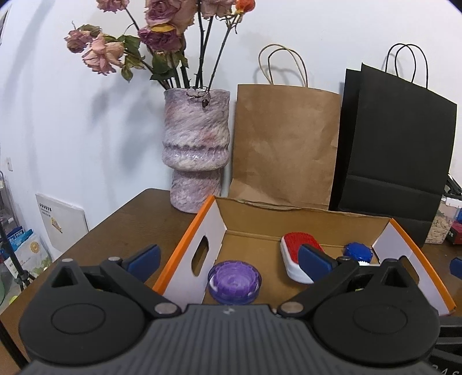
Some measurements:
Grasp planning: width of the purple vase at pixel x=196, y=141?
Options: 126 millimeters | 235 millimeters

126 millimeters

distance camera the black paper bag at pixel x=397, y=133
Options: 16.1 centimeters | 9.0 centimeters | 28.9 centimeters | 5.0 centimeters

28.9 centimeters

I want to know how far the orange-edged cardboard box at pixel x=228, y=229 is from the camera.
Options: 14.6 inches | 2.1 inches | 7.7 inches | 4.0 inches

14.6 inches

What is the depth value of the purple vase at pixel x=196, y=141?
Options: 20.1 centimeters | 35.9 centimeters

35.9 centimeters

